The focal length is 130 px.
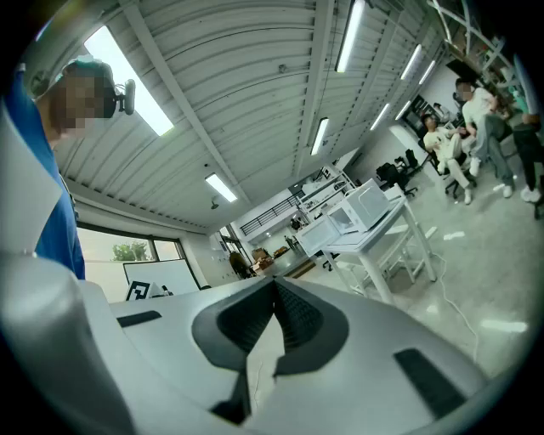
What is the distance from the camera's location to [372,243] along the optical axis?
60.5 centimetres

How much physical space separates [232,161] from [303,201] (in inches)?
94.40

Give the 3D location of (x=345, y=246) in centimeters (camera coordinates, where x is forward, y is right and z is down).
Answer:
(75.6, 47.2, 21.1)

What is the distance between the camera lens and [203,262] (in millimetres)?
2995

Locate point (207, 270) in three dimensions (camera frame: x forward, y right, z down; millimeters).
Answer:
(2934, -1666, 1441)

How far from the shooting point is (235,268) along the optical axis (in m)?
4.15

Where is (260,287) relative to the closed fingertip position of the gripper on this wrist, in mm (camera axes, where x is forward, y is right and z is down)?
(-19, -2, 1)

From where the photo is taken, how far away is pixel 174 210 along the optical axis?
2.51m

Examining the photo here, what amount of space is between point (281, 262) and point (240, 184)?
274.8 cm

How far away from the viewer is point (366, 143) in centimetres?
378.3

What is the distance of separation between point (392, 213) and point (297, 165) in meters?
3.46

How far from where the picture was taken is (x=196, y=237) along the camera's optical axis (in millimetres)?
3443

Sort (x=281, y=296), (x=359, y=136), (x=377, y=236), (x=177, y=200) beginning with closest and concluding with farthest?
1. (x=281, y=296)
2. (x=377, y=236)
3. (x=177, y=200)
4. (x=359, y=136)

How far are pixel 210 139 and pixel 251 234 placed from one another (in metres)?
3.22

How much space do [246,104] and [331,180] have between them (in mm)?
3340

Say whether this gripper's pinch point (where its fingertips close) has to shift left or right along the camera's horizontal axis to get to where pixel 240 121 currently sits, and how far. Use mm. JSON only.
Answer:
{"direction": "left", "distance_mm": 488}

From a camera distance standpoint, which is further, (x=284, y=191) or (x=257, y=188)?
(x=284, y=191)

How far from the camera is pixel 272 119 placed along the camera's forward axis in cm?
197.2

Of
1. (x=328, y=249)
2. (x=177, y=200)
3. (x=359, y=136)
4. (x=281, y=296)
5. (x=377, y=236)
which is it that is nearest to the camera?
(x=281, y=296)

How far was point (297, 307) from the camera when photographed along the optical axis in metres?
0.07

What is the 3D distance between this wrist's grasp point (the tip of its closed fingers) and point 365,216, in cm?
80.5

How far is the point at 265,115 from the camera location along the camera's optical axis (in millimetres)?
1845

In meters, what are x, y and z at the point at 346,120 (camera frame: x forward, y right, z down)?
(2.968, 2.162, -2.777)

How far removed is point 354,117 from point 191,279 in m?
5.53

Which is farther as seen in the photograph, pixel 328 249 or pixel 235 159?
pixel 235 159

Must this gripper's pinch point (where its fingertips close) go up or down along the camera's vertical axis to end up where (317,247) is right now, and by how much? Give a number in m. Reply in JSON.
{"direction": "down", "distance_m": 0.238}

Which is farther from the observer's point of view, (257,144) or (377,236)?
(257,144)
